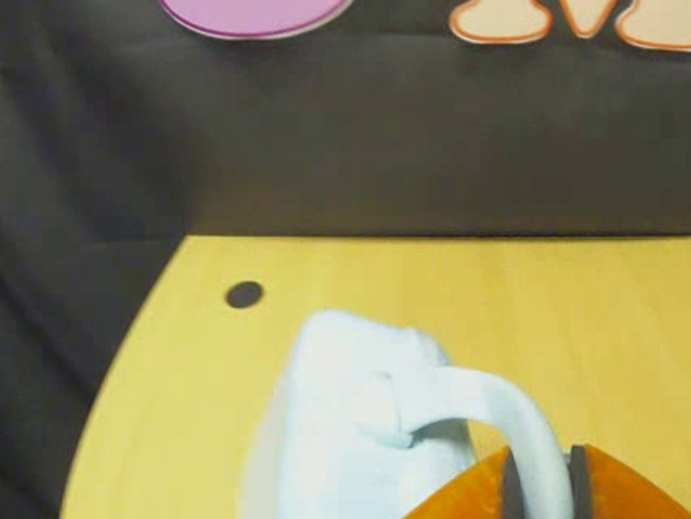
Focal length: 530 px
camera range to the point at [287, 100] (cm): 61
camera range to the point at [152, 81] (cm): 60
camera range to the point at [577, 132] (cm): 59
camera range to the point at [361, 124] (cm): 62
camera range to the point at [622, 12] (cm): 47
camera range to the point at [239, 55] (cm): 57
